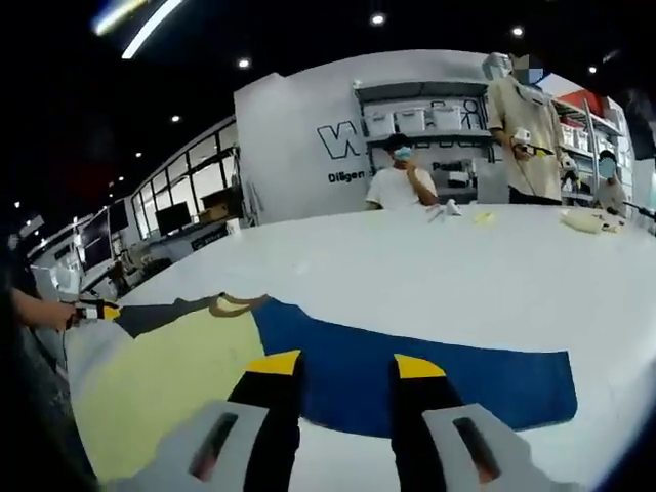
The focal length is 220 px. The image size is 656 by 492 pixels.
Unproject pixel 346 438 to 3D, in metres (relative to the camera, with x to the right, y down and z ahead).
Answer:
(0.006, 0.149, 0.127)

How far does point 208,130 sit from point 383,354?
4626 mm

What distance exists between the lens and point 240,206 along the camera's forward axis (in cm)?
260.0

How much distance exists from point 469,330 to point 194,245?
8.371 feet

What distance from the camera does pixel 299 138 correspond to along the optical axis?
2461 millimetres

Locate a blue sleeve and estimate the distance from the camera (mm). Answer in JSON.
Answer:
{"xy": [492, 386], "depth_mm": 132}

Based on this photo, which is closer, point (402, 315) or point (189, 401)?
point (189, 401)

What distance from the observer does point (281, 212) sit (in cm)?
282.0

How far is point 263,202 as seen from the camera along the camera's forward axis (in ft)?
9.121

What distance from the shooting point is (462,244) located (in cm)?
44.4

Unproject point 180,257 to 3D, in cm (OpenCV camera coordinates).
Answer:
(-189.8, 4.7, 208.6)

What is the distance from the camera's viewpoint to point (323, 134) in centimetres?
243.9

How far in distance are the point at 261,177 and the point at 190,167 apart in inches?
94.43

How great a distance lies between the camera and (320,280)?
0.408 meters

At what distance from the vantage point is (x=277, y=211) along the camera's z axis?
2.817 m

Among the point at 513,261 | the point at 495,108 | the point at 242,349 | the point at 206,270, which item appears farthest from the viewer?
the point at 495,108

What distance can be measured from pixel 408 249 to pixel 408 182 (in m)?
1.214

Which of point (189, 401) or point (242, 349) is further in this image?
point (242, 349)
